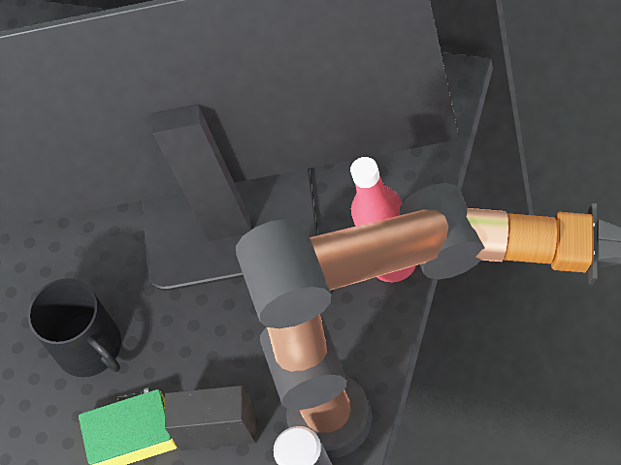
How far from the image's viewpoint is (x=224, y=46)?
1835mm

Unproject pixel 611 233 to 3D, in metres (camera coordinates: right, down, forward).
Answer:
(0.339, 0.002, 1.928)

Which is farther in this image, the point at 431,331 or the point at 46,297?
the point at 431,331

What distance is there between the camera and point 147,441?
2.018m

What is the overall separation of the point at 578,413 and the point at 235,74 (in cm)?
98.6

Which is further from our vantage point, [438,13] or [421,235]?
[438,13]

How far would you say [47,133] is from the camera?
1946mm

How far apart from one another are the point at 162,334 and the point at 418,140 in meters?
0.398

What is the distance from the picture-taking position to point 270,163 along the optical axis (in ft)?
6.752

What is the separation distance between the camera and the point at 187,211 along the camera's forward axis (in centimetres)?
218.2

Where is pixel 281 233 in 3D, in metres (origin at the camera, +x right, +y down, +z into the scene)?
(-0.028, 0.001, 1.672)

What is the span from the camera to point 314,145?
2034 millimetres

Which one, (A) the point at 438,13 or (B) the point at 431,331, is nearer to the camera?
(A) the point at 438,13

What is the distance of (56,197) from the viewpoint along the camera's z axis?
2072 millimetres

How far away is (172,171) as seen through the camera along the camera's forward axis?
2051 millimetres

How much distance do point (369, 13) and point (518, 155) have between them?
721 millimetres

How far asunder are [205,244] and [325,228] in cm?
15.3
